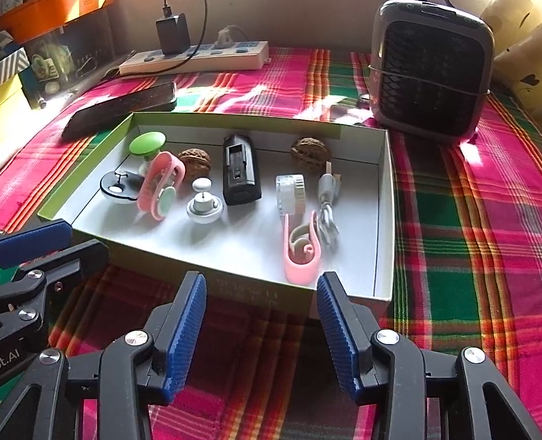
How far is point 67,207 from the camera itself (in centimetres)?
20.9

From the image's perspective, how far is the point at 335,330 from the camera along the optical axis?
0.300 ft

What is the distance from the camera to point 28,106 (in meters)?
0.404

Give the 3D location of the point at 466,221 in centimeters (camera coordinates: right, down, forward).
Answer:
(15.3, 0.3, 20.3)

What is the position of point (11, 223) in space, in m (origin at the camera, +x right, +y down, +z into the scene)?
(-0.267, 0.008, 0.228)

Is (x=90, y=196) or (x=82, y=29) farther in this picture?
(x=82, y=29)

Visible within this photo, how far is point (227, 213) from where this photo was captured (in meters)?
0.219

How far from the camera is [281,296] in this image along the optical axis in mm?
149

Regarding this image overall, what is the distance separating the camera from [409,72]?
22.8 cm

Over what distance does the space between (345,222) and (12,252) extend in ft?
0.696

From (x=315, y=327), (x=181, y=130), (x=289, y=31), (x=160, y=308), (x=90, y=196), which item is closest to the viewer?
(x=160, y=308)

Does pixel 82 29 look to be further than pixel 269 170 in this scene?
Yes

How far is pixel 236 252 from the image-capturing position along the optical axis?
19.7cm

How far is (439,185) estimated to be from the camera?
0.754 ft

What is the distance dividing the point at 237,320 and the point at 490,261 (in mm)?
179

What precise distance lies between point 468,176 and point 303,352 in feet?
0.699

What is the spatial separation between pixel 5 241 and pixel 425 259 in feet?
0.837

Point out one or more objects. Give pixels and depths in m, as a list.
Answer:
- small heater (432, 70): 0.216 m
- white knob (204, 203): 0.201 m
